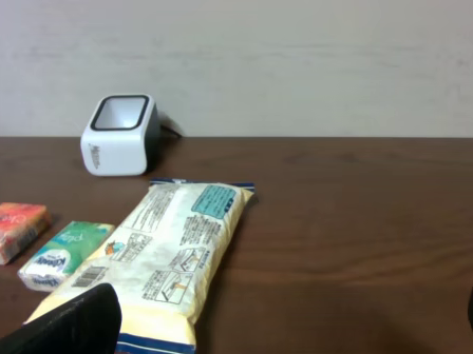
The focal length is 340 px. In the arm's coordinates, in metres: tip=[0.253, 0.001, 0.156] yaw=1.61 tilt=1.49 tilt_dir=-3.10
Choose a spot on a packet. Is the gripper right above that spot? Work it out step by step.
Packet: pixel (53, 263)
Going straight down, the gripper lands: below the image
Offset right in the image ~ -0.210 m
Offset up in the image ~ 0.161 m
Image right, in the arm's axes = (cos(yaw), sin(yaw)) = (cos(1.61), sin(1.61)) = (-0.039, 0.999)
Image up, in the arm's axes = (-sin(yaw), cos(yaw)) = (-0.999, -0.039)
Move = offset right * image right + offset up * image up = -0.210 * (-0.039, 0.999) + 0.161 * (-0.999, -0.039) = (-0.153, -0.216) m
Goal = tip + move = (0.253, 0.001) + (-0.153, -0.216) = (0.100, -0.215) m
Length of the move = sqrt((-0.153)**2 + (-0.216)**2) = 0.265 m
Lined up (within 0.02 m)? 0.265 >= 0.02, so no
